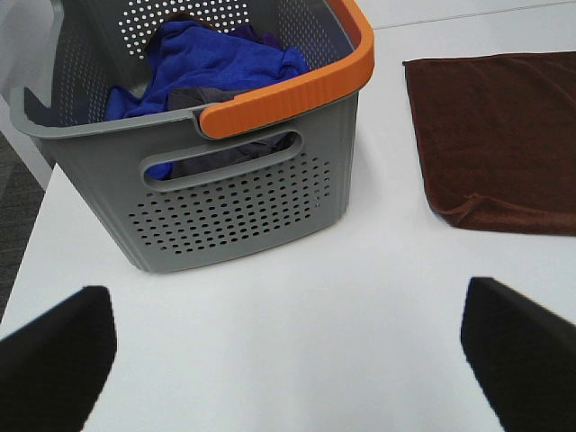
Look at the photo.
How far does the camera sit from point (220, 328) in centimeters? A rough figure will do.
39 cm
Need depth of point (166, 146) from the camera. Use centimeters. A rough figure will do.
30 cm
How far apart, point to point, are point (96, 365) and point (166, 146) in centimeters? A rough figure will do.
21 cm
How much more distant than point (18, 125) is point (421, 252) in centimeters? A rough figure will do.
13 cm
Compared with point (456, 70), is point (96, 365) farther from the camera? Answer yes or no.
no
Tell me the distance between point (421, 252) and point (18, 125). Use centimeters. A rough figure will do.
34 cm
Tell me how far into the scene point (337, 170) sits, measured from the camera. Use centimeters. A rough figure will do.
38 cm
